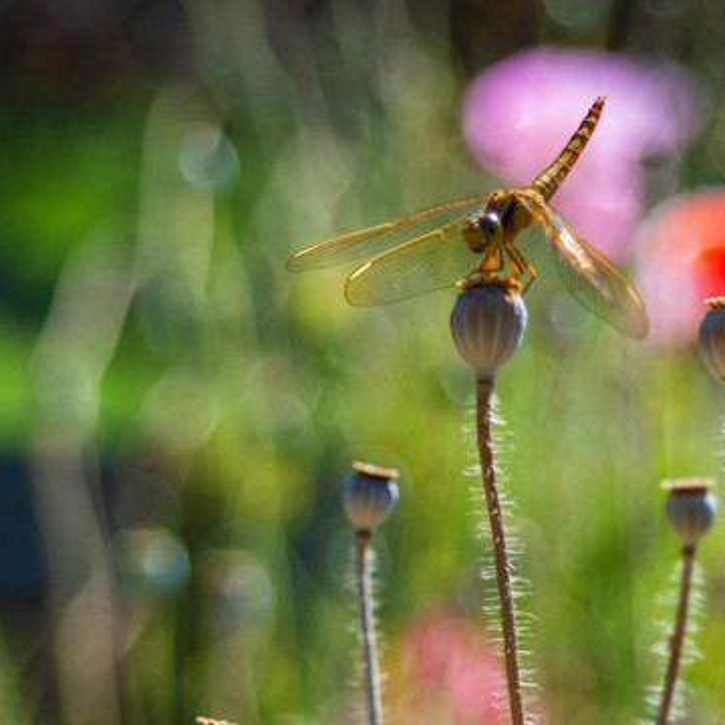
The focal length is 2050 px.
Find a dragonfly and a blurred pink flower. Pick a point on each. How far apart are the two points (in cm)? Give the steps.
Dragonfly: pixel (484, 246), depth ≈ 26.9 cm
Blurred pink flower: pixel (554, 111), depth ≈ 61.1 cm
Gap in the image plane ≈ 6.8 cm
Depth gap = 61.1 − 26.9 = 34.2 cm
Straight-line distance = √(gap in the image plane² + depth gap²) = √(6.8² + 34.2²) = 34.9 cm
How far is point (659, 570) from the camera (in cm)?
54.9
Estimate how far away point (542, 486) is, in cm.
56.3
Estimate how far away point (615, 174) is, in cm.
60.8
